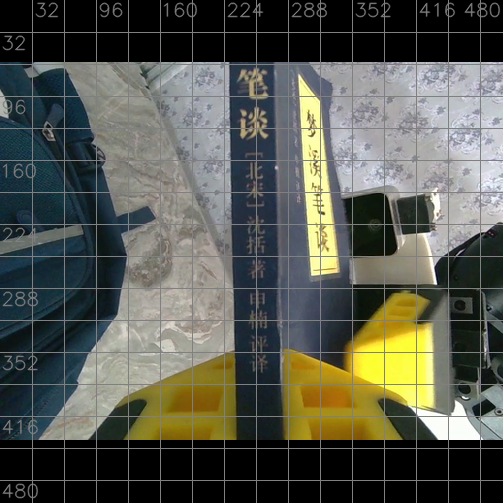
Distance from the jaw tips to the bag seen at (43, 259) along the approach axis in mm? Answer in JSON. {"value_mm": 138}
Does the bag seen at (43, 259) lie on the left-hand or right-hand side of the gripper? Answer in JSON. {"value": "left"}
